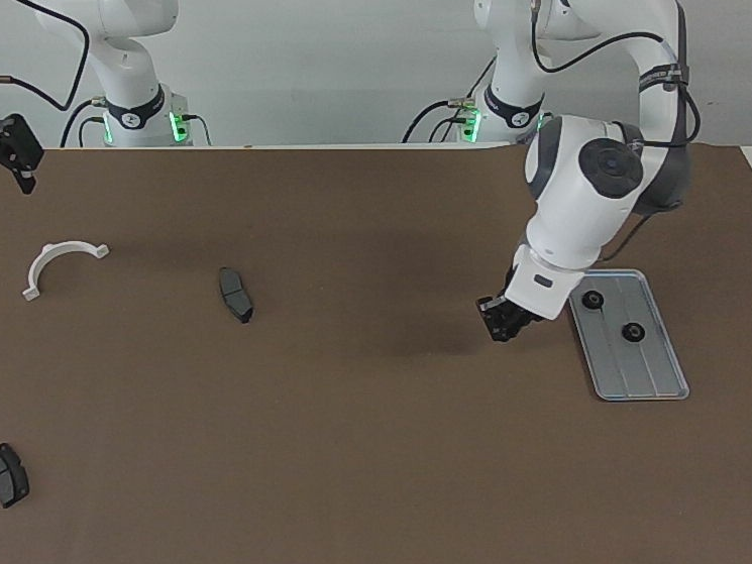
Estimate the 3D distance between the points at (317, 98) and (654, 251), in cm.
115.2
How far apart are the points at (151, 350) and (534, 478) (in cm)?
59.9
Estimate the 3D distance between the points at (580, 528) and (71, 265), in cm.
88.8
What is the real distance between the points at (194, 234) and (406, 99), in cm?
108.0
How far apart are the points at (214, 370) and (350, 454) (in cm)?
24.5
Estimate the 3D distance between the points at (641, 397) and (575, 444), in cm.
13.9
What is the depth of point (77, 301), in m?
1.020
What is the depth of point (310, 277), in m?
1.061
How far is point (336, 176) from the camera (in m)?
1.204
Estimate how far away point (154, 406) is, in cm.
91.8
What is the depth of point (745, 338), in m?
1.010
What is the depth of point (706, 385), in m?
0.954
